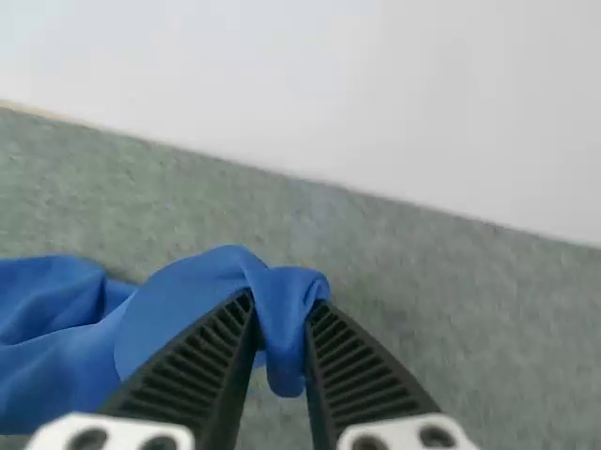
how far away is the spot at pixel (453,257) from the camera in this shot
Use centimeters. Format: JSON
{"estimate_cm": 49.1}
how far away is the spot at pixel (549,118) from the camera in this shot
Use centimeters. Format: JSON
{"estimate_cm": 41.1}
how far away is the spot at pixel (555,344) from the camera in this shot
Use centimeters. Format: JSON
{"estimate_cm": 45.6}
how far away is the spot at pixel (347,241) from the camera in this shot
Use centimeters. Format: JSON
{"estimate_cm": 46.9}
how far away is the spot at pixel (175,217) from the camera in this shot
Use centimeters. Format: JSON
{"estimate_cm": 43.7}
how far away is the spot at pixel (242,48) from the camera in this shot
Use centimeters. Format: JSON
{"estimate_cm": 39.5}
